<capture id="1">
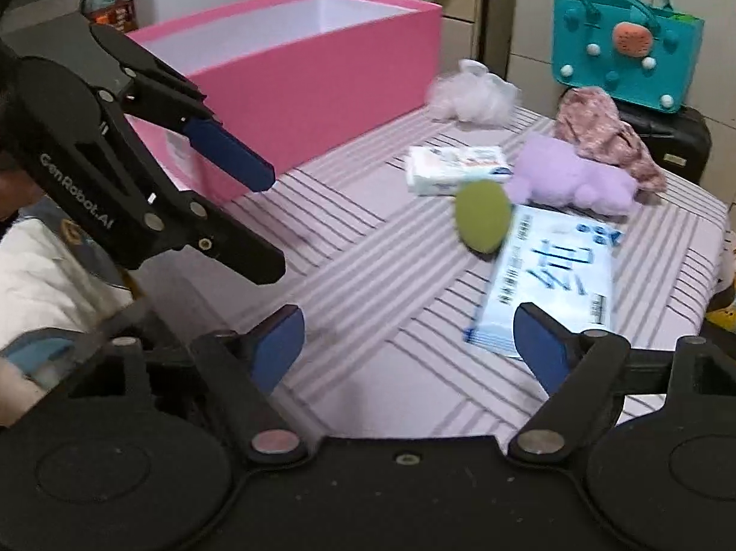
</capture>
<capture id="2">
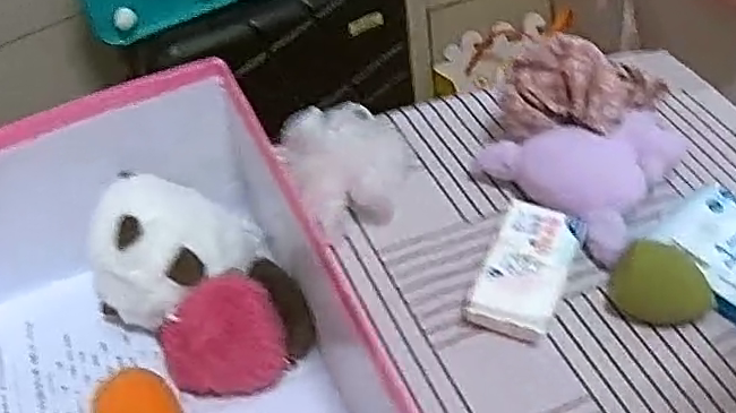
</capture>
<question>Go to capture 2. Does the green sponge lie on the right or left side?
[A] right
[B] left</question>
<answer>A</answer>
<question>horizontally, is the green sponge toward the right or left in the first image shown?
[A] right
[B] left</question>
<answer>A</answer>
